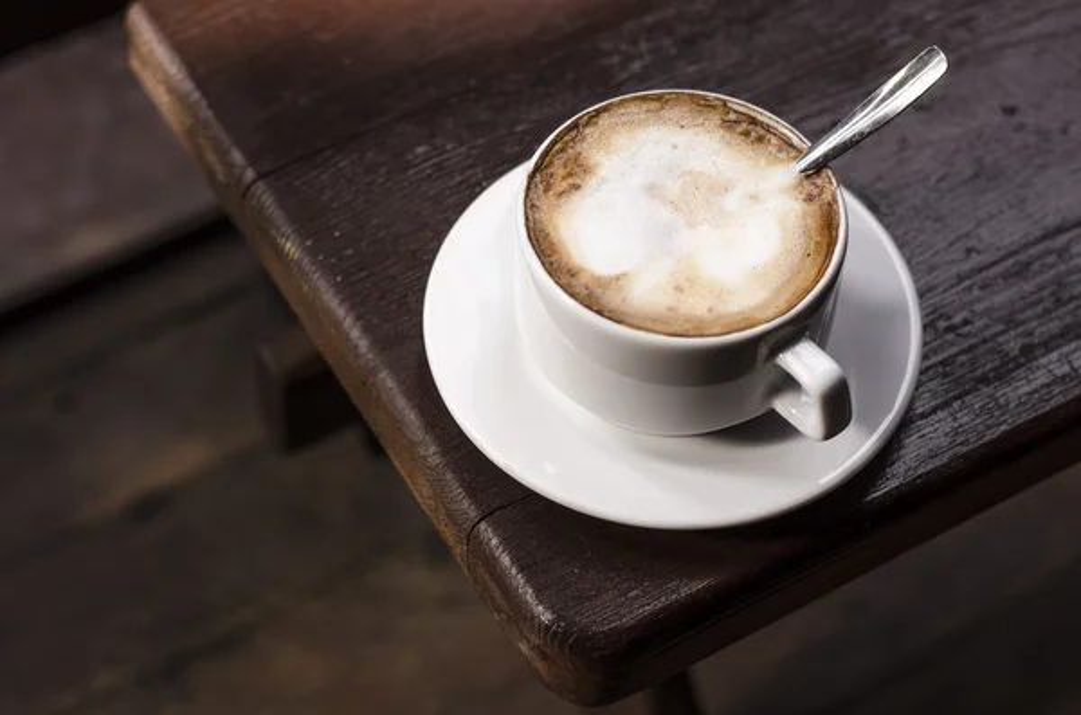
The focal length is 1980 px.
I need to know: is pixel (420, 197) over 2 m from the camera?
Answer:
No
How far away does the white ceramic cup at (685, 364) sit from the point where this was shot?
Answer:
The white ceramic cup at (685, 364) sits about 0.546 m away.
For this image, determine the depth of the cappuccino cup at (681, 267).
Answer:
The cappuccino cup at (681, 267) sits about 0.558 m away.
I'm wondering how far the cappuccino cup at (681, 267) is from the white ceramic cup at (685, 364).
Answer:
They're about 0.030 m apart.
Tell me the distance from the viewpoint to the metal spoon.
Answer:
Close to 0.589 m.
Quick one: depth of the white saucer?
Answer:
0.576 m, roughly.
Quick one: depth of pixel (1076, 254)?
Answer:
0.654 m, roughly.
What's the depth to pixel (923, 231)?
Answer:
Pixel (923, 231) sits about 0.656 m away.
